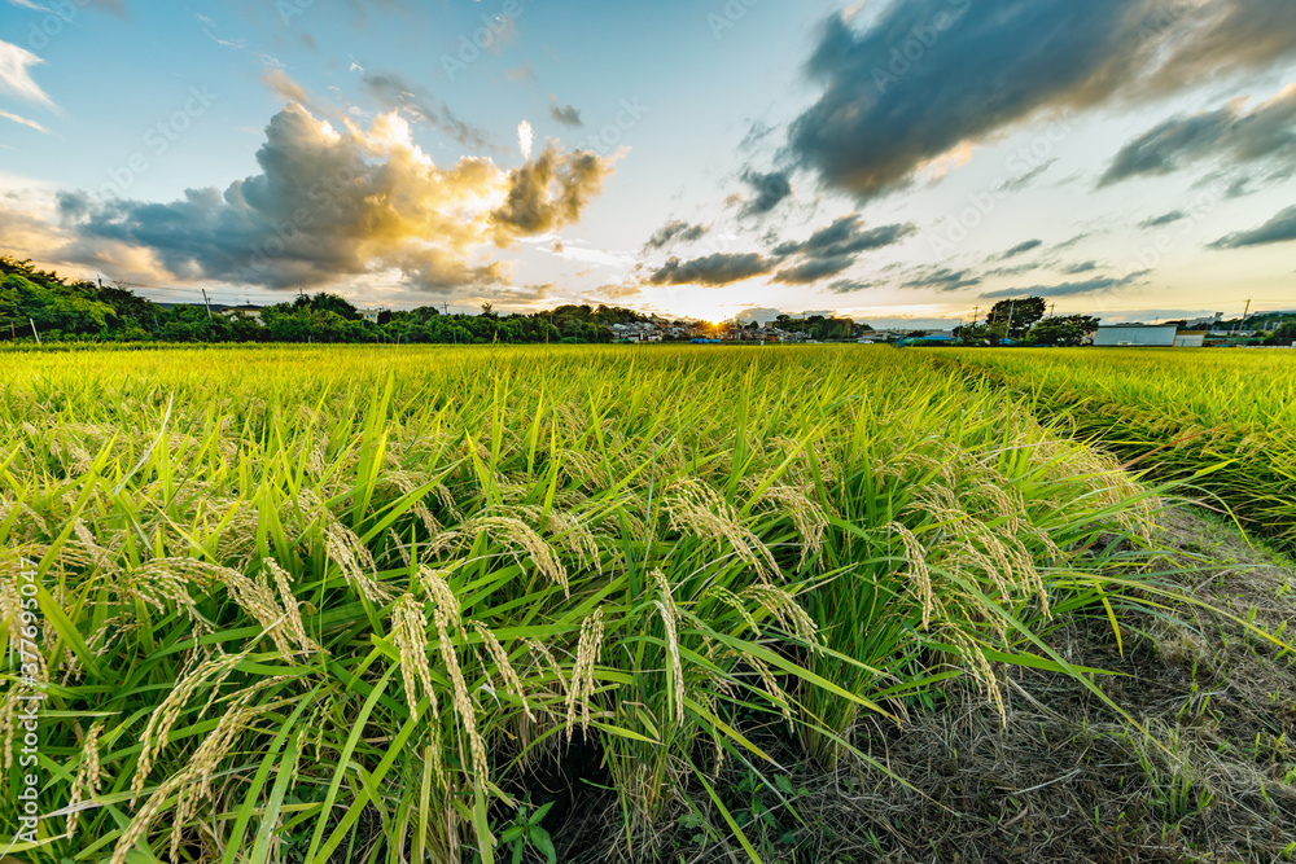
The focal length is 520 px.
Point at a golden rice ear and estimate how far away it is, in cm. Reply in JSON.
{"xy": [585, 671], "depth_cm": 59.7}
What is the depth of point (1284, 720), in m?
0.657
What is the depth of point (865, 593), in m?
0.637
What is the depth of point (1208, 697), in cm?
66.3
